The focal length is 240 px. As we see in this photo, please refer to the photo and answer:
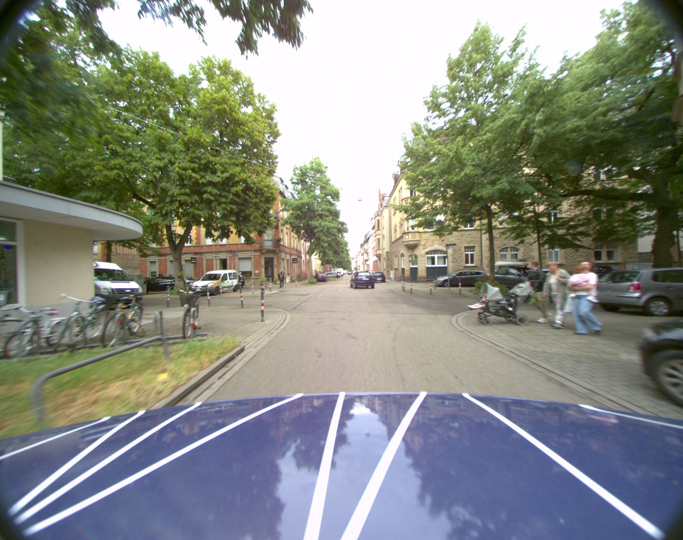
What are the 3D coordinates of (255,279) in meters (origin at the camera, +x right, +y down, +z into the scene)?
(-10.42, 0.77, 28.69)

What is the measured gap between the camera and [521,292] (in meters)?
6.46

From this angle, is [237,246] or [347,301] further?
[237,246]

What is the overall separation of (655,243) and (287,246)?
105 ft

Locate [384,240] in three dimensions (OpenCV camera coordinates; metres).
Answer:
(7.42, -5.67, 42.84)

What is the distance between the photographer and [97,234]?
26.7 feet

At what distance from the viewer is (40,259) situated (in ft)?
22.1

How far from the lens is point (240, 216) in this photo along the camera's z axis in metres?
15.9

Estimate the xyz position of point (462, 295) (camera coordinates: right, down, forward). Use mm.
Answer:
(6944, 1330, 13956)

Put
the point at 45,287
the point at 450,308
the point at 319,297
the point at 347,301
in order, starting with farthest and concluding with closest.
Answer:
the point at 319,297 → the point at 347,301 → the point at 450,308 → the point at 45,287

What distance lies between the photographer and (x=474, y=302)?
38.4 ft

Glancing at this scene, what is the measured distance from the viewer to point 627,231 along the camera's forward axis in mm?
14426

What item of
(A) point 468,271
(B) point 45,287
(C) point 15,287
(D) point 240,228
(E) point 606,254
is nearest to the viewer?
(C) point 15,287

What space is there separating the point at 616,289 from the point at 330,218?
22641mm

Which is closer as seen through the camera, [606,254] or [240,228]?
[240,228]

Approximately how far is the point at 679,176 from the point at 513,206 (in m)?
8.58

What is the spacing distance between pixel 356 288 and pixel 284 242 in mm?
17262

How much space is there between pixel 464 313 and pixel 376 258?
4631 cm

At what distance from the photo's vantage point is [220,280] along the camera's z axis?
16.9 m

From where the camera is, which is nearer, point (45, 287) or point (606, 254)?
point (45, 287)

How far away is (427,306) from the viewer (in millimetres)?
10534

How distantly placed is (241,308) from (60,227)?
618 cm

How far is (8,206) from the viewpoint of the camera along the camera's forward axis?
5.05 meters
